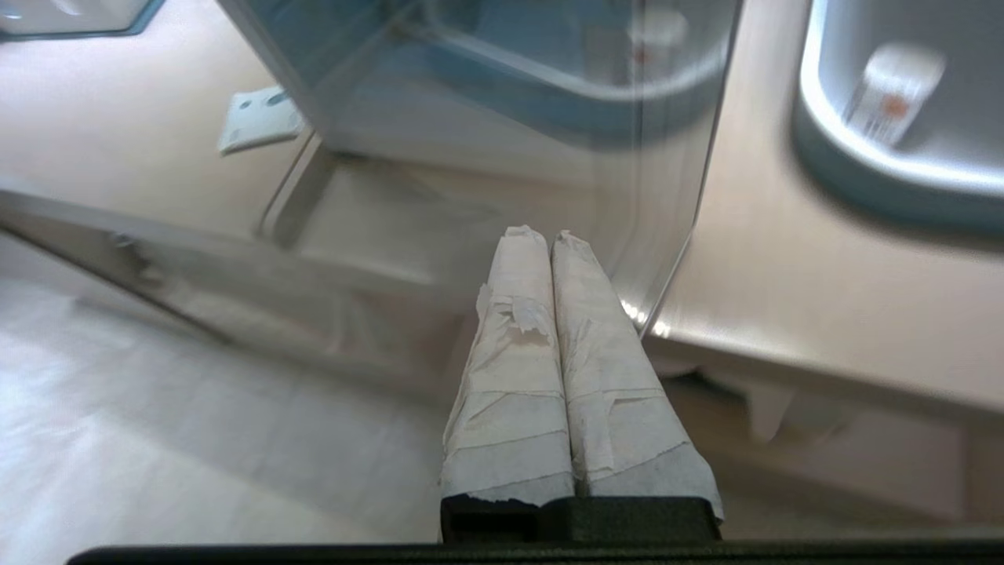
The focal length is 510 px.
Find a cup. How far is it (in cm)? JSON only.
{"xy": [893, 93], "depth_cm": 37.8}
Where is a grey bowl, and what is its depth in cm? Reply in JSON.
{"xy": [862, 169], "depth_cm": 37.7}
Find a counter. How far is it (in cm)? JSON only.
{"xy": [784, 266], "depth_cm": 39.5}
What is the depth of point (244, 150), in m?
0.61
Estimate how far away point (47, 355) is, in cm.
163.7
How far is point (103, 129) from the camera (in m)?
0.71
